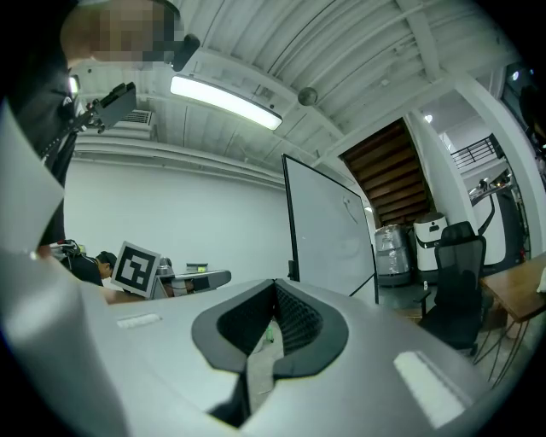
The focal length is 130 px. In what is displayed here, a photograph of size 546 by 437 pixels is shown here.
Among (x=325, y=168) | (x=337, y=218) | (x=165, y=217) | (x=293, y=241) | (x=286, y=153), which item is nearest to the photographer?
(x=293, y=241)

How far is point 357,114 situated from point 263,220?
7.449 ft

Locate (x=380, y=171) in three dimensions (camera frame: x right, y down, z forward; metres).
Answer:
(1.944, -0.819, 1.882)

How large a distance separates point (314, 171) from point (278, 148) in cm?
146.5

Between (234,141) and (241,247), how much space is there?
1.67 m

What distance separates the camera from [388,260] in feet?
5.53

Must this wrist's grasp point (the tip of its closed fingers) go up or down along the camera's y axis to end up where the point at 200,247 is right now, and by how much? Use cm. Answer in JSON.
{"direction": "down", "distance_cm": 39.0}

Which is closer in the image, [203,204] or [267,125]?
[267,125]

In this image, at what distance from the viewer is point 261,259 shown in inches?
83.77

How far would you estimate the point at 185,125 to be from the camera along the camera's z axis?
4.353 ft

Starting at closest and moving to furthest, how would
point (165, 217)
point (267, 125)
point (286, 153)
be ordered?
point (267, 125), point (165, 217), point (286, 153)

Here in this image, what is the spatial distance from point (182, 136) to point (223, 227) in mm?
1532

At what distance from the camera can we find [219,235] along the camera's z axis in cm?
186.8

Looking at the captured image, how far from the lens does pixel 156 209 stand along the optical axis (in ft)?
4.80

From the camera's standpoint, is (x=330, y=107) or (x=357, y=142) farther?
(x=357, y=142)

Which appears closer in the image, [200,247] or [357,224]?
[357,224]

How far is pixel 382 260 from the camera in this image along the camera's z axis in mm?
1774

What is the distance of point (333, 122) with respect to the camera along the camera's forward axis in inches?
56.13

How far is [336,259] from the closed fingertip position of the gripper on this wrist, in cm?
72.9

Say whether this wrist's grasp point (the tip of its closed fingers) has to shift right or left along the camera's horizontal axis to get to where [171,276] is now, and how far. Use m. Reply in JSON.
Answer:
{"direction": "left", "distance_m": 0.136}

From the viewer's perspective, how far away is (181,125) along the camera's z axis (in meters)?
1.32

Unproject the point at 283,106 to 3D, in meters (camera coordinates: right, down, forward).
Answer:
(0.117, -1.358, 1.293)

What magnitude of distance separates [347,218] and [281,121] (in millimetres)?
1179

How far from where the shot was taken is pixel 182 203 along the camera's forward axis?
1.70 metres

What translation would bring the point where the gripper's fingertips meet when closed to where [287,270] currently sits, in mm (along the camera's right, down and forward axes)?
(271, 966, 2247)

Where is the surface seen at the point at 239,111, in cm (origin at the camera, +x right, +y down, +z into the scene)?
(-34.3, -104.1, 103.9)

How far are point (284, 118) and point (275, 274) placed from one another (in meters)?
2.44
